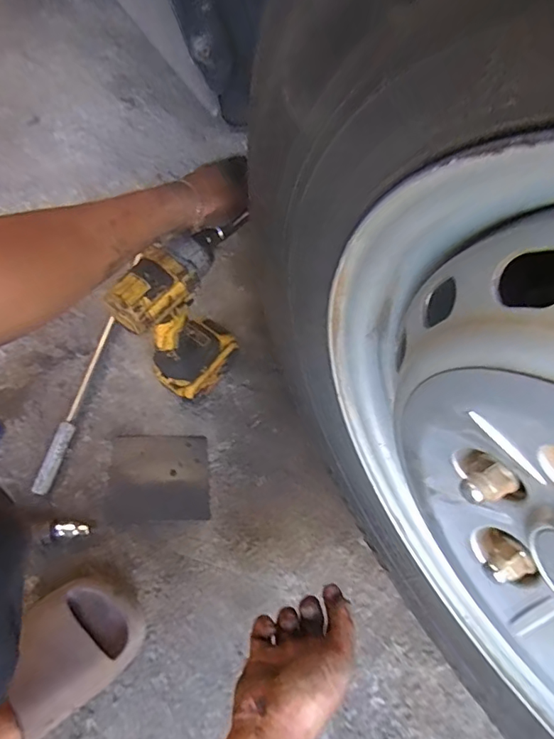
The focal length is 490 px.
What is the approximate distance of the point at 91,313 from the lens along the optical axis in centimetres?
75.6

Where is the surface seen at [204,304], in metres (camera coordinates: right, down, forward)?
(-0.112, -0.101, 0.769)

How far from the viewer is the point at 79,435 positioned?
2.270 ft

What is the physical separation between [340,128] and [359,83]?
3.0cm

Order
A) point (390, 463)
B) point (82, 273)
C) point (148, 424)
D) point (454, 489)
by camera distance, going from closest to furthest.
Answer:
1. point (454, 489)
2. point (82, 273)
3. point (390, 463)
4. point (148, 424)

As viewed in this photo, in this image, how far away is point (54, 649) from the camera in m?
0.54

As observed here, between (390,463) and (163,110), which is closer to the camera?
(390,463)

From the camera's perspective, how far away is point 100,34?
1.07m

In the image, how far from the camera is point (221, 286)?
0.78m

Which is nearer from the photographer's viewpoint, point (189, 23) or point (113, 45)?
point (189, 23)

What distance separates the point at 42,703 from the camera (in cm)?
52.5

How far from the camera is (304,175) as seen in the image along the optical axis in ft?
0.86

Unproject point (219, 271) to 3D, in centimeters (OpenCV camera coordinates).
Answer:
(-9.1, -15.5, 77.8)

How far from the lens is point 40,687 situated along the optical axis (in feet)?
1.73

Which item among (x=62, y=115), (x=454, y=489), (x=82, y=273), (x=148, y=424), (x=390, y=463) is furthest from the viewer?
(x=62, y=115)

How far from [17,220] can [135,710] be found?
54.7cm

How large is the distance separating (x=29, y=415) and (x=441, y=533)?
59.3cm

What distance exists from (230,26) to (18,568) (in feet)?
1.28

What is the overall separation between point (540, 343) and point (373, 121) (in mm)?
110

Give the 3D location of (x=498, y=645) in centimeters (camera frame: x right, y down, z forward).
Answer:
(18.6, 23.2, 41.6)

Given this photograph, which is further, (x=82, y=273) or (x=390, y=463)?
(x=390, y=463)

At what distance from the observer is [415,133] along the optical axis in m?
0.19
